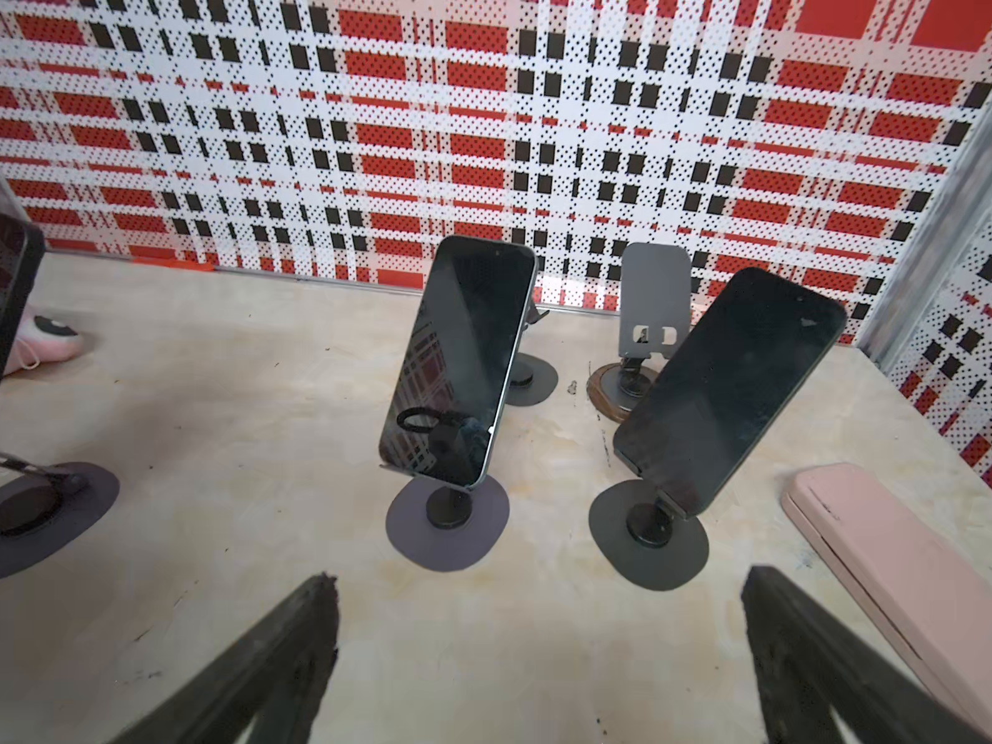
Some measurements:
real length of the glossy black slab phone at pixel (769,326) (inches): 6
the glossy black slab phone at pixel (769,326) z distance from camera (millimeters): 257
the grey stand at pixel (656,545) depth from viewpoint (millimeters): 293
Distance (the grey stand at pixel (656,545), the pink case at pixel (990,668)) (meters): 0.18
